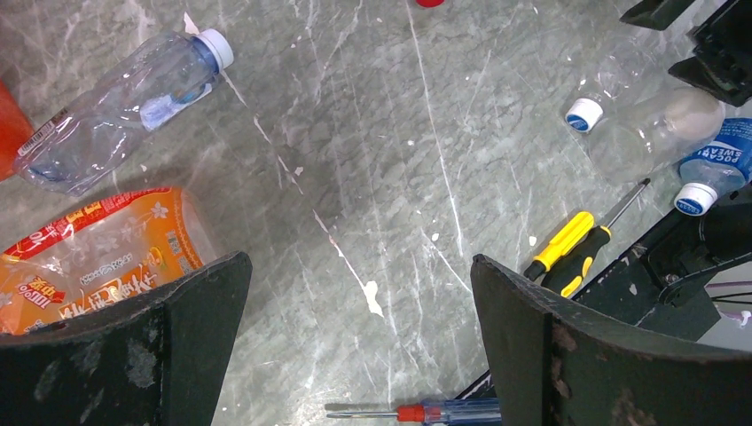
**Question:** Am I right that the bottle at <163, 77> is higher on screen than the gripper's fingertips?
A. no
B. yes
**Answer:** B

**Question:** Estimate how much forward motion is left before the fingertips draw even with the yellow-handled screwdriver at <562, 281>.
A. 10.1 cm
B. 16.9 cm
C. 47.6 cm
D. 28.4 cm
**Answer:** A

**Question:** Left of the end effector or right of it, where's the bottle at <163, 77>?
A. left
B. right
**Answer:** A

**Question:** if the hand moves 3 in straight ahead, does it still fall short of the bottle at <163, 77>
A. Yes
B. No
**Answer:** A

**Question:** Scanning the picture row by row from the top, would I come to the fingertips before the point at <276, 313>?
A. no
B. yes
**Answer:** B

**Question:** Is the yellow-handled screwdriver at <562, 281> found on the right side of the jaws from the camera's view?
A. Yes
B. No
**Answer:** A

